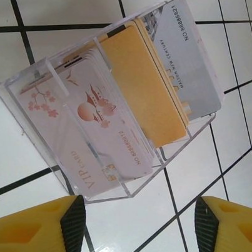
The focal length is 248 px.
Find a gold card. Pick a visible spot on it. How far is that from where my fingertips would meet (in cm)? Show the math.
Where the fingertips would meet: at (140, 207), depth ≈ 9.4 cm
Gold card: at (144, 84), depth ≈ 16.6 cm
Ahead = object depth − fingertip depth = 16.6 − 9.4 = 7.2 cm
Right of the fingertips ≈ 0.4 cm
Down from the fingertips ≈ -5.6 cm
Distance = √(ahead² + right² + down²) = √(7.2² + 0.4² + (-5.6)²) = 9.1 cm
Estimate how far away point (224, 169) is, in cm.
33.2
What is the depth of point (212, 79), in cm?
18.1
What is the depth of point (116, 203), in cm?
20.9
